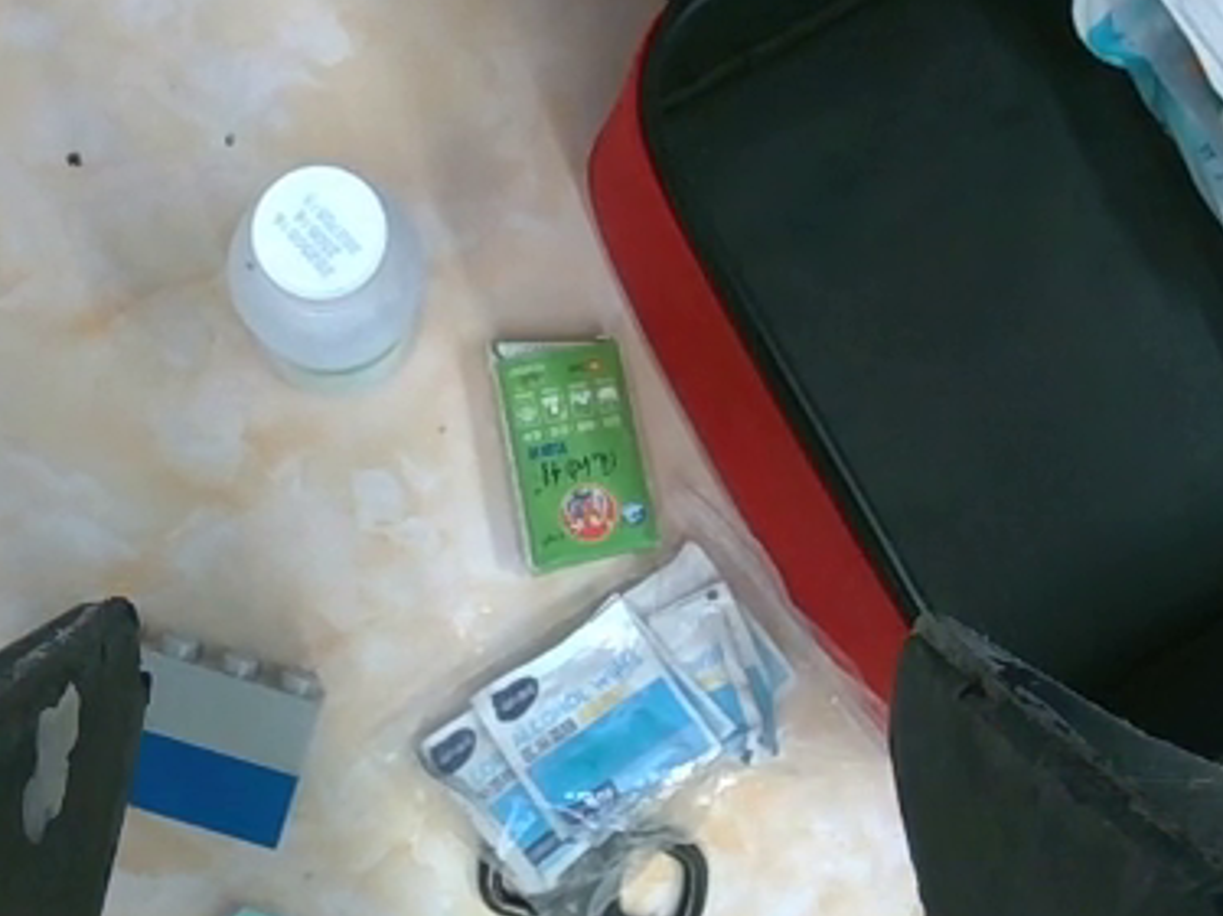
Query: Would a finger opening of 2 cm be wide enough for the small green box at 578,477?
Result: No.
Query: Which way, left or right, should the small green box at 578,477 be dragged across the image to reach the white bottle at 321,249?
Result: left
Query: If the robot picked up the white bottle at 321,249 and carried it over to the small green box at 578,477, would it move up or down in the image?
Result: down
